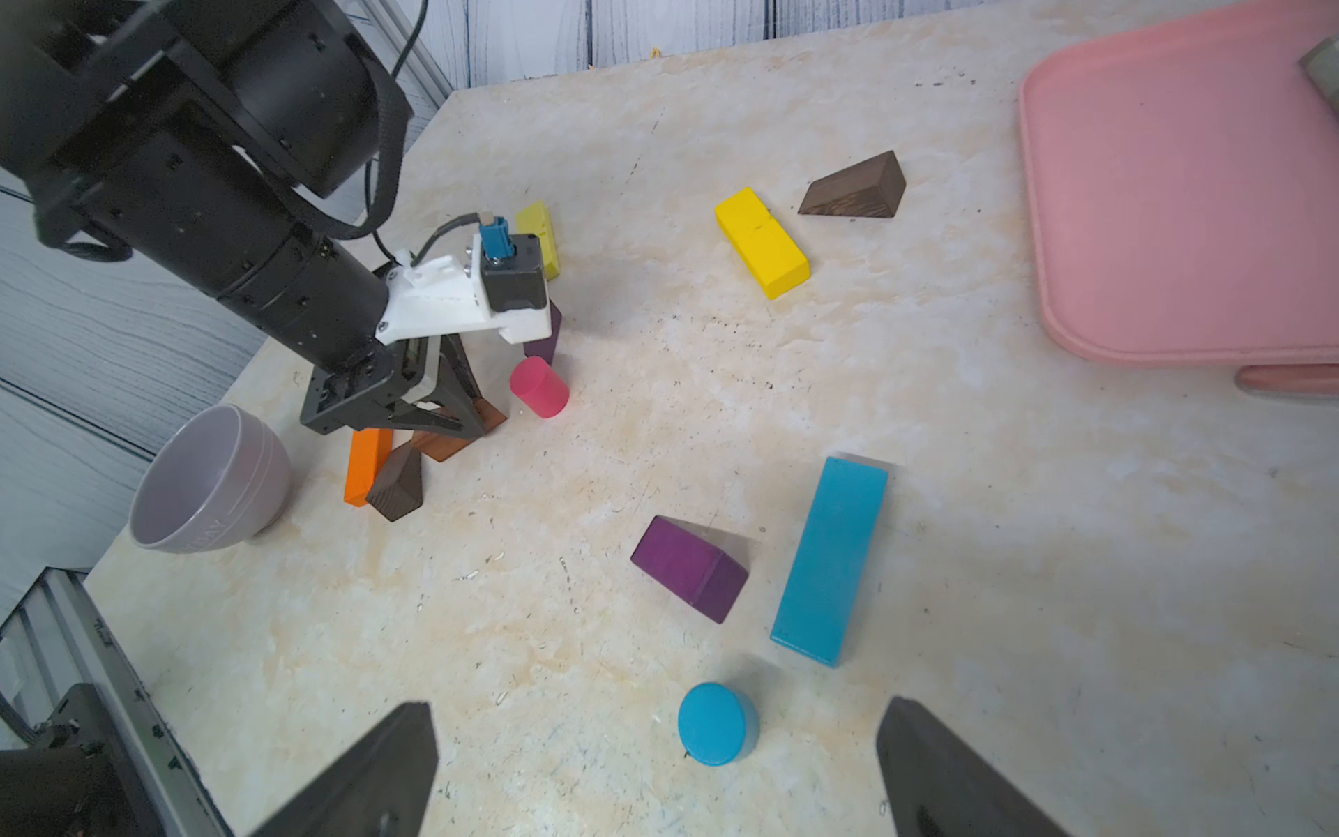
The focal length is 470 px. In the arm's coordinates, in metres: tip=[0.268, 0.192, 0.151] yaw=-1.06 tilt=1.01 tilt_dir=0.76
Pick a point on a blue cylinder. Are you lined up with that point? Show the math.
Blue cylinder: at (717, 725)
Where the gripper would land if lowered vertically: (776, 718)
Gap right in the image ≈ -0.020 m
Gap up in the image ≈ -0.003 m
Image right, in the arm's axes = (cos(yaw), sin(yaw)) = (cos(-1.06), sin(-1.06)) = (0.489, -0.872)
Image up, in the arm's axes = (-sin(yaw), cos(yaw)) = (0.872, 0.489)
Move = gap right · image right + gap up · image up = -0.020 · (0.489, -0.872) + (-0.003) · (0.872, 0.489) = (-0.012, 0.016) m
Target = tip + move = (0.268, 0.192) + (-0.012, 0.016) = (0.256, 0.208) m
Length of the move = √((-0.012)² + 0.016²) = 0.02000 m
Lined up (within 0.02 m)? 0.02000 ≥ 0.02, so no
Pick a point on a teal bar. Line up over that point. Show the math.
Teal bar: at (830, 559)
Where the gripper would land if lowered vertically: (776, 718)
Gap right in the image ≈ 0.033 m
Gap up in the image ≈ 0.062 m
Image right, in the arm's axes = (cos(yaw), sin(yaw)) = (cos(-1.06), sin(-1.06)) = (0.489, -0.872)
Image up, in the arm's axes = (-sin(yaw), cos(yaw)) = (0.872, 0.489)
Move = gap right · image right + gap up · image up = 0.033 · (0.489, -0.872) + 0.062 · (0.872, 0.489) = (0.070, 0.002) m
Target = tip + move = (0.268, 0.192) + (0.070, 0.002) = (0.338, 0.194) m
Length of the move = √(0.070² + 0.002²) = 0.070 m
Lined up before the move (within 0.02 m)? 0.070 ≥ 0.02, so no
